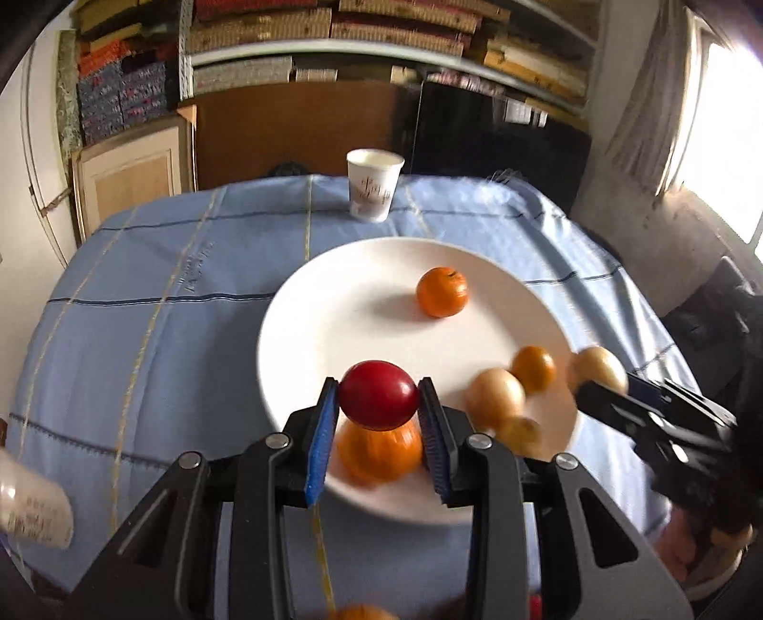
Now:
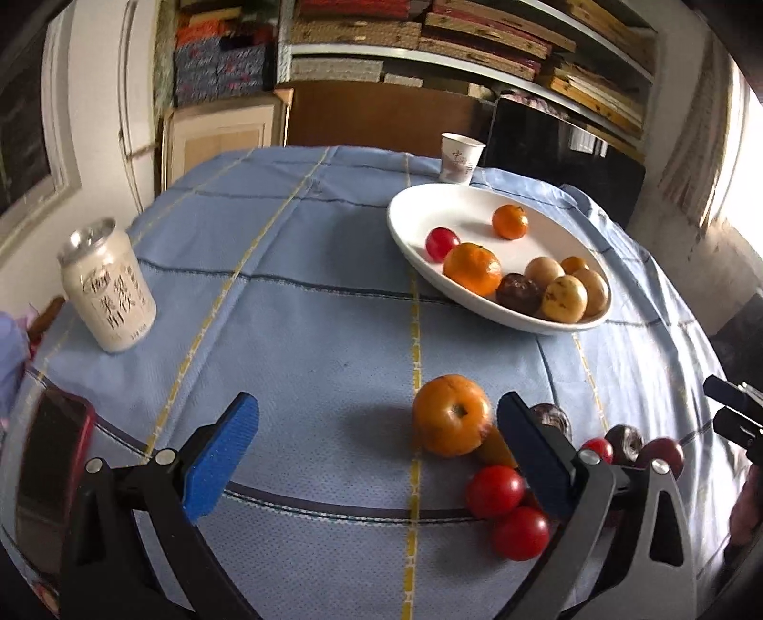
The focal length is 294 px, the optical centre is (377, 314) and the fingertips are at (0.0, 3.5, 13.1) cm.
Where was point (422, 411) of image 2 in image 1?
out of view
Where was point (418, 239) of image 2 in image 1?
[318, 352]
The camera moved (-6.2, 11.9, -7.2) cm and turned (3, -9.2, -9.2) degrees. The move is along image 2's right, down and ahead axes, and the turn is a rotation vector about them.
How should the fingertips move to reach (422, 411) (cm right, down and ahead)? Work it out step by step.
Match in image 1: out of view, so can't triangulate
Depth by eye ≈ 14.2 cm
Right of the camera ≈ 2.3 cm
Down from the camera ≈ 4.9 cm
Offset = (right, down, depth) − fingertips = (2.3, 4.9, 14.2) − (0.0, 3.5, 13.1) = (2.3, 1.4, 1.1) cm
If I closed now, would that point be between the fingertips? maybe
